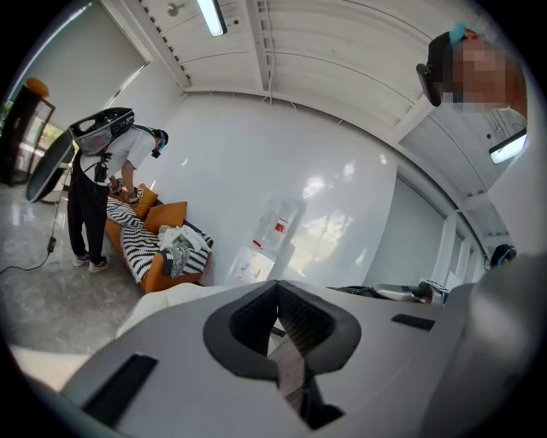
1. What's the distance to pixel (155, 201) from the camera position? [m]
Approx. 1.40 m.
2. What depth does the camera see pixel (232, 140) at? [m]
Approx. 1.45 m.
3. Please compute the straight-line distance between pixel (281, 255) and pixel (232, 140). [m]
Approx. 1.49 m.
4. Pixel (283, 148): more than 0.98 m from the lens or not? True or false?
True.
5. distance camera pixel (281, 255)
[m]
Approx. 1.25 m.
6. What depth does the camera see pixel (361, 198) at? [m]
Approx. 1.25 m.
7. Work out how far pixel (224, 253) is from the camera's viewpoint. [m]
Approx. 1.29 m.
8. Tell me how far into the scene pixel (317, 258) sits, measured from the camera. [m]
Approx. 1.21 m.
